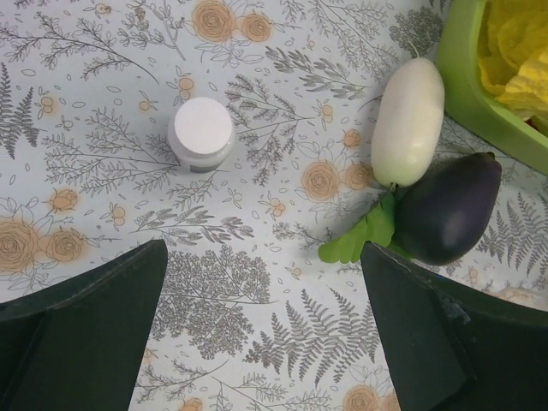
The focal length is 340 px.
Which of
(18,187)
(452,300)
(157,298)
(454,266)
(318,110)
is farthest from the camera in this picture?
(454,266)

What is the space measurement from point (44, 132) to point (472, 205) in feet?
1.232

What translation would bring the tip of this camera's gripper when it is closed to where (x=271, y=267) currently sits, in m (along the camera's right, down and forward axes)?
(0.005, 0.039, 0.177)

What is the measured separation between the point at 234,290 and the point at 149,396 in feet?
0.397

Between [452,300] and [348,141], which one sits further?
[348,141]

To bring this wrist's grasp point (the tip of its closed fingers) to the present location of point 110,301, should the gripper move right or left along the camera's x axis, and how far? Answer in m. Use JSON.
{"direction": "left", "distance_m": 0.045}

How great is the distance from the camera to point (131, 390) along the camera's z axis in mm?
115

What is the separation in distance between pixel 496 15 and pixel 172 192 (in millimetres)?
315

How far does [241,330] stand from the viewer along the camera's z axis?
0.321 meters

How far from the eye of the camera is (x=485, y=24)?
285mm

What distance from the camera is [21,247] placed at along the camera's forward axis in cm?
27.8

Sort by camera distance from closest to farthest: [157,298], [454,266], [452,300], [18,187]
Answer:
[452,300]
[157,298]
[18,187]
[454,266]

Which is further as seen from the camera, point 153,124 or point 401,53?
point 401,53

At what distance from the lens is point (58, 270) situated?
0.934 feet

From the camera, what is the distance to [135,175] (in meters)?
0.298

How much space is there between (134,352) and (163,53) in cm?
26.9

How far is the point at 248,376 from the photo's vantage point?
32.3cm

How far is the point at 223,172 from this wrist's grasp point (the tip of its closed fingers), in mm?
178

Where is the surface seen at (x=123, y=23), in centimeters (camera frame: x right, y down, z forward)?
(-12.7, -16.4, 29.4)

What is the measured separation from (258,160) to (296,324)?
0.165 meters

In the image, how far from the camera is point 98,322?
0.092m

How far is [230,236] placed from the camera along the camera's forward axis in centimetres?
31.7

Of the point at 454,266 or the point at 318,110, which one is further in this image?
the point at 454,266

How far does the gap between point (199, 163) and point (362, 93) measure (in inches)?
7.82

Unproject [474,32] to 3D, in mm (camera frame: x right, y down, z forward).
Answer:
(176, -149, 281)

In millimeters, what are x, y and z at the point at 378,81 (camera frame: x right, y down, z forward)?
(116, -133, 349)

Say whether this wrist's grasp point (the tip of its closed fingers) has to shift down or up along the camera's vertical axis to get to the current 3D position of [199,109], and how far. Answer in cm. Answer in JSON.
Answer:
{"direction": "up", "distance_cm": 8.4}
